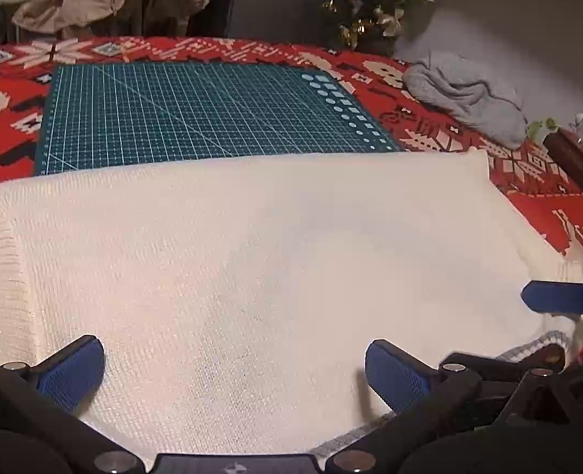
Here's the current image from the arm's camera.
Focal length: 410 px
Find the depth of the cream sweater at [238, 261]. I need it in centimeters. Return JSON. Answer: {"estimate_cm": 19}
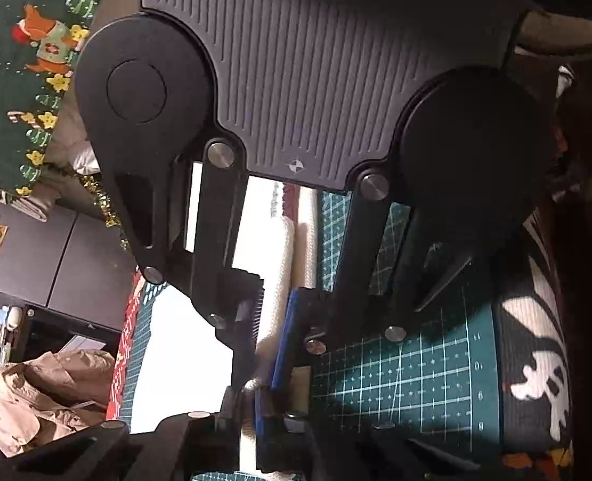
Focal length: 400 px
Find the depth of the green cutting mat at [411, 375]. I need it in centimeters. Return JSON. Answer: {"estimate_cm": 13}
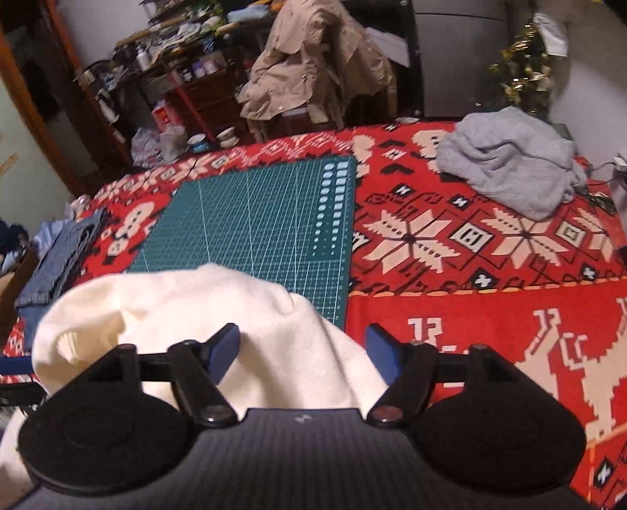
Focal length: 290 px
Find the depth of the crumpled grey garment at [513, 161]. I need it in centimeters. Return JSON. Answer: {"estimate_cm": 26}
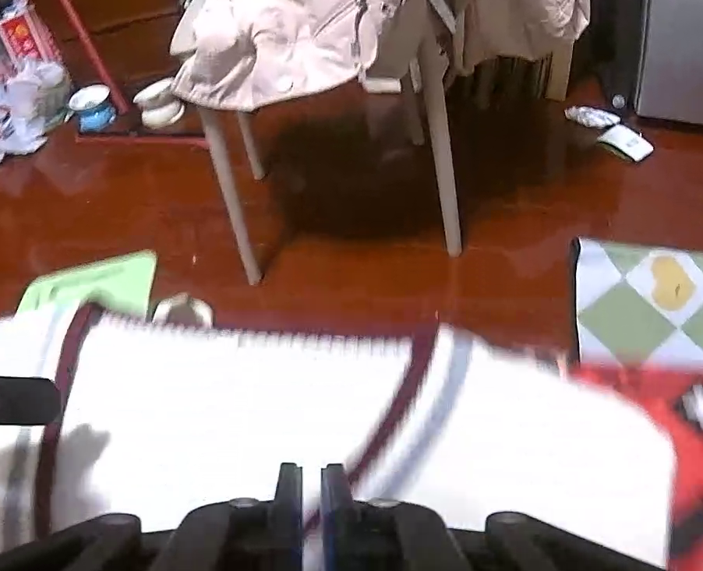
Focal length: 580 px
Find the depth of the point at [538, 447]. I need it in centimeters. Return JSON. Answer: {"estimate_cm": 19}
